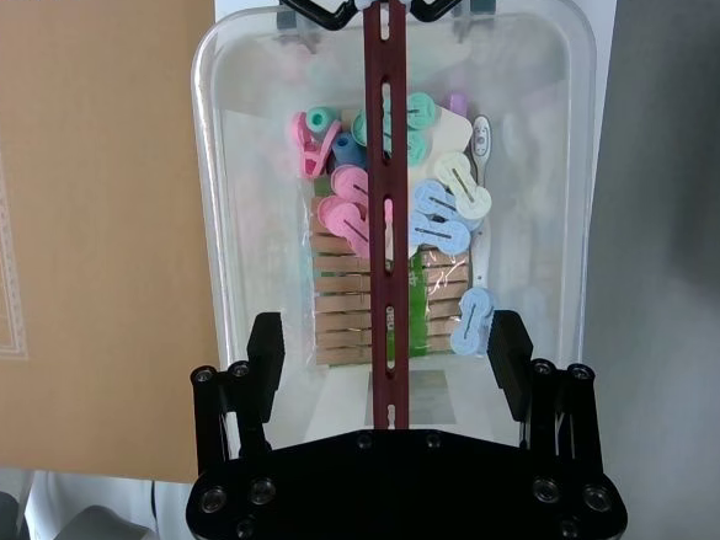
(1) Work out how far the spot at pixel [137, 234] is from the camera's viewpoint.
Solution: The spot at pixel [137, 234] sits about 18.1 inches away.
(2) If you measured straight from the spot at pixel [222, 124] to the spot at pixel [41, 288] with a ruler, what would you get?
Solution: They're about 13.9 inches apart.
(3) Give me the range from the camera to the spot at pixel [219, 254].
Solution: Close to 10.2 inches.
